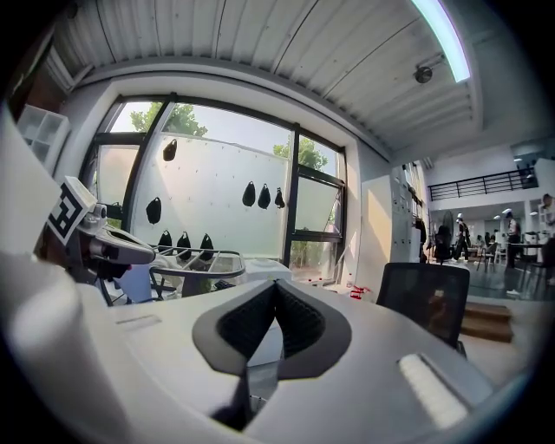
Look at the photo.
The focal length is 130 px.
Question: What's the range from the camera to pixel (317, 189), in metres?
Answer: 1.73m.

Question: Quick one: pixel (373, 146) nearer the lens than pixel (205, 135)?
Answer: No.

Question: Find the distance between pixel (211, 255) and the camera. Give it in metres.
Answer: 1.16m.

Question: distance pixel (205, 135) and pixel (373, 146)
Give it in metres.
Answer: 2.56m.

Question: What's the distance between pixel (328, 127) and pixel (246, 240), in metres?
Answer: 1.81m.

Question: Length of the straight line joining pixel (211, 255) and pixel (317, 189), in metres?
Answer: 1.52m.

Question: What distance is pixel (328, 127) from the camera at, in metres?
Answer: 1.52m.

